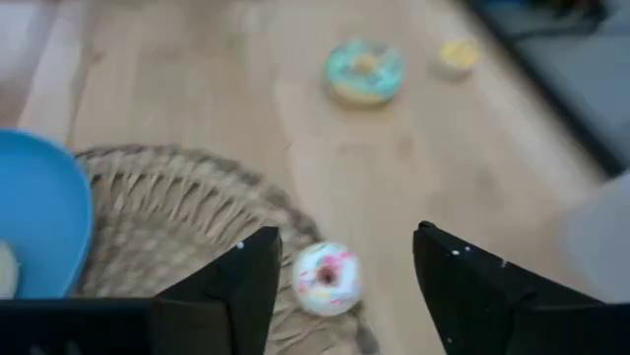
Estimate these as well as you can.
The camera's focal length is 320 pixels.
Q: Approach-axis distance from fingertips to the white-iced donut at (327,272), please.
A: 3.3 in
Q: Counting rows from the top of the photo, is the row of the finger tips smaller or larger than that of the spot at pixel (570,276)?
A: smaller
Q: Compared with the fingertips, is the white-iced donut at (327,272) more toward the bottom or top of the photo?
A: bottom
